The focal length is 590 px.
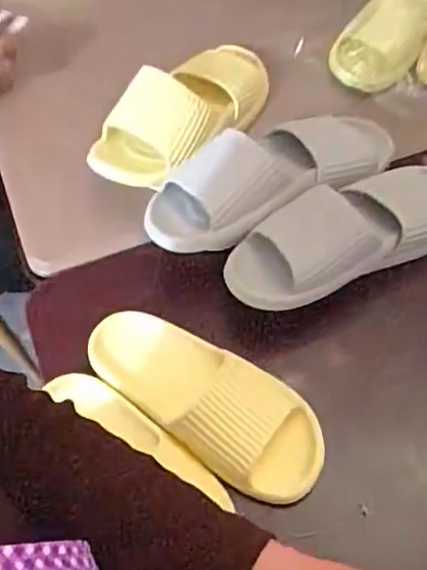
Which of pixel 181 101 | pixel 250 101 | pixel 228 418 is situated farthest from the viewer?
pixel 250 101

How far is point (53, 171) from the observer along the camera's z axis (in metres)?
1.055

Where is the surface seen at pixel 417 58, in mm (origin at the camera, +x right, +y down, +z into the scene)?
(273, -299, 795)

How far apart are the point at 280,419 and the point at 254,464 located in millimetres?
46

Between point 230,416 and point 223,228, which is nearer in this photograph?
point 230,416

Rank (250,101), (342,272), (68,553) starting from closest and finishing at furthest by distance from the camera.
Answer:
(68,553) → (342,272) → (250,101)

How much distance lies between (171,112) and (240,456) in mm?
405

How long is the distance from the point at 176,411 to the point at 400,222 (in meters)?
0.304

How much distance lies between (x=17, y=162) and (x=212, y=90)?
1.475ft

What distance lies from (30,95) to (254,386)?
75.3 cm

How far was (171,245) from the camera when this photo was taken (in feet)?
2.010

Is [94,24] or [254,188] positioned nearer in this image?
[254,188]

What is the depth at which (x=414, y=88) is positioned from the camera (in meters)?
0.731

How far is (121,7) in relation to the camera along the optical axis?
100.7 centimetres

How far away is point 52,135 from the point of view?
107.3 cm

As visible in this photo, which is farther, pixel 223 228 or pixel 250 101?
pixel 250 101

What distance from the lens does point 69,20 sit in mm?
1007

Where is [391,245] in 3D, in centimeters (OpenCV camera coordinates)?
(18.9, -4.1, 61.5)

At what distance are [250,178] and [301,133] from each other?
0.391 feet

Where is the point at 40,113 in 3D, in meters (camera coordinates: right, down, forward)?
(-0.290, -0.287, 1.071)

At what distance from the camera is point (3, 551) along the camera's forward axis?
20.0 cm

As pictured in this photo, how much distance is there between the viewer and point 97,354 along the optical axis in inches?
23.01

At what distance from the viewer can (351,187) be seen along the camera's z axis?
65.6 cm
